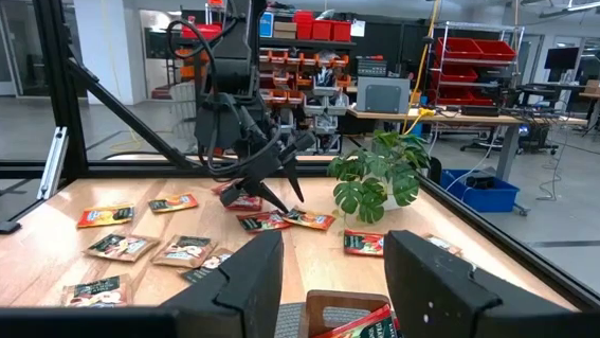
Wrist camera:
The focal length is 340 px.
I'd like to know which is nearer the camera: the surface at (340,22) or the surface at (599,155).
The surface at (340,22).

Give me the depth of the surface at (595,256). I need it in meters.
2.08 m.

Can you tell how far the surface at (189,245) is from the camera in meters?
0.47 m.

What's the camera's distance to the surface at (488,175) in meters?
2.78 m.

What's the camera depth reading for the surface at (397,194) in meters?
0.54 m.

